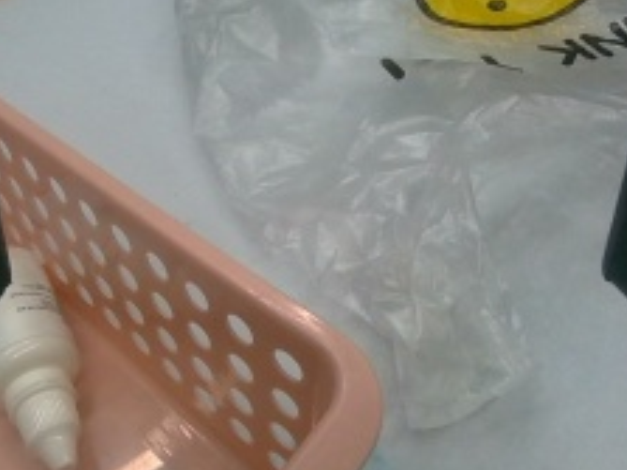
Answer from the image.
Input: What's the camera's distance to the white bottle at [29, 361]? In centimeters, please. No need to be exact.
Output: The depth is 18 centimeters.
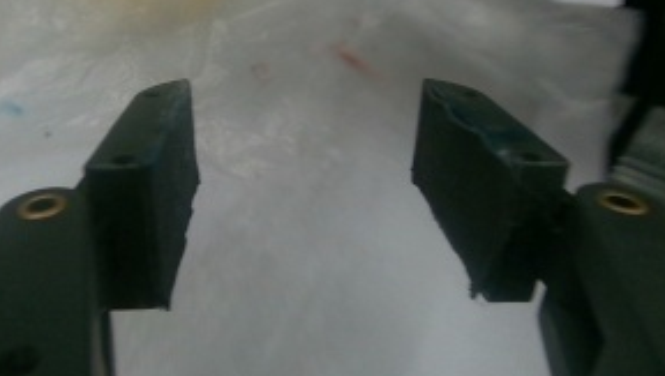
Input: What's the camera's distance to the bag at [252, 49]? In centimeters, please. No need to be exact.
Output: The depth is 24 centimeters.
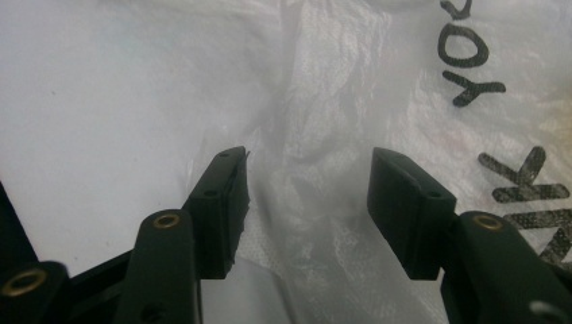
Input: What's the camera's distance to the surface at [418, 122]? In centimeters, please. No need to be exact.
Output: The depth is 13 centimeters.
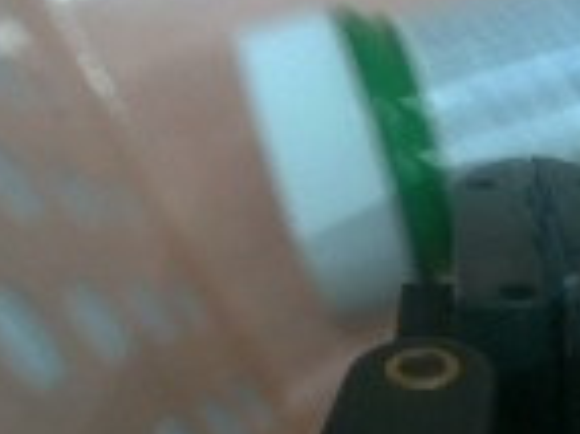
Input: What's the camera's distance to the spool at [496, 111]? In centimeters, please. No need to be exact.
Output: The depth is 11 centimeters.
